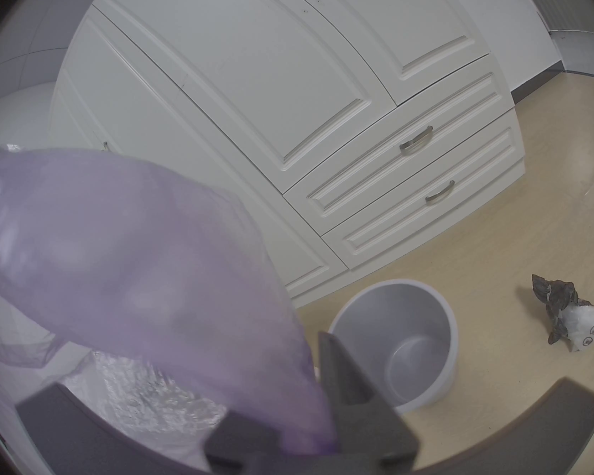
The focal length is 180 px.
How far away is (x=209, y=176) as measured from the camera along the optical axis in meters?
0.530

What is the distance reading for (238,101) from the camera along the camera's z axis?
0.408 metres

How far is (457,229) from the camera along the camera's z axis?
0.504 meters

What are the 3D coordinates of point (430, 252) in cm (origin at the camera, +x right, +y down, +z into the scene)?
(45.3, 5.2, 53.8)

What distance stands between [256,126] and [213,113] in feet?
0.436

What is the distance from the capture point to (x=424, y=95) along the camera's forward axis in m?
0.334

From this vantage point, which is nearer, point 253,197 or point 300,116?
point 300,116

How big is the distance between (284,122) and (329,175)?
183 mm

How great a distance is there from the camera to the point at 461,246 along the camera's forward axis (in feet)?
1.498

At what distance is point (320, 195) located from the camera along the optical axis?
0.528 m

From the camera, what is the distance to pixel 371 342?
369mm

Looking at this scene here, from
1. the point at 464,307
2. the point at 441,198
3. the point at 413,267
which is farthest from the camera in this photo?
the point at 413,267

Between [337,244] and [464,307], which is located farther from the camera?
[337,244]

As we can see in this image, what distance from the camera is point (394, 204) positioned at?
1.681 feet

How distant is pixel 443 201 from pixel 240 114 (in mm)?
650

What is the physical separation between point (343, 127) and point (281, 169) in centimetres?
20.2

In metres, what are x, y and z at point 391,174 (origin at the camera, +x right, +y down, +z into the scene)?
(0.265, -0.177, 0.465)

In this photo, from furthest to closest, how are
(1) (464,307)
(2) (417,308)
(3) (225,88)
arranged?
(3) (225,88) → (1) (464,307) → (2) (417,308)

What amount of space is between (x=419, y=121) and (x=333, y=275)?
57.6 cm

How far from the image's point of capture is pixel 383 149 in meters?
0.433

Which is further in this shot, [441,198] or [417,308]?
[441,198]

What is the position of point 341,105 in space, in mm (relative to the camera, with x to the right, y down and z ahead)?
(108, -327, 393)

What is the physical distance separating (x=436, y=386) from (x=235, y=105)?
0.675 meters
